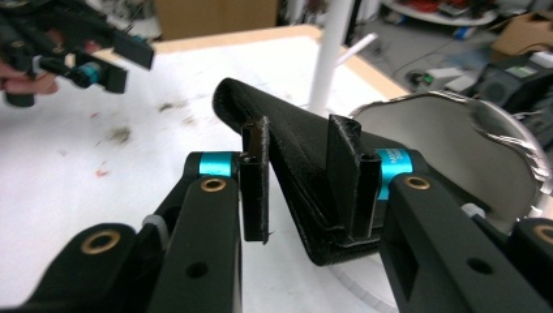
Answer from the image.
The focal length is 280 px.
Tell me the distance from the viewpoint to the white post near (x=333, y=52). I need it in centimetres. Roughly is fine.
roughly 27 centimetres
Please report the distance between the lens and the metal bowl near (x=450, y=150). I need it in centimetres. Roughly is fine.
roughly 22 centimetres
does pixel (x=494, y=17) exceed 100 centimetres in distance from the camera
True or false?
true
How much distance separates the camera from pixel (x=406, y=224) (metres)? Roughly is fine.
roughly 0.07 metres
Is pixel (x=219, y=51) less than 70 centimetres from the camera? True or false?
true
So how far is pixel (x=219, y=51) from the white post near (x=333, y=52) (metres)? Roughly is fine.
roughly 0.26 metres
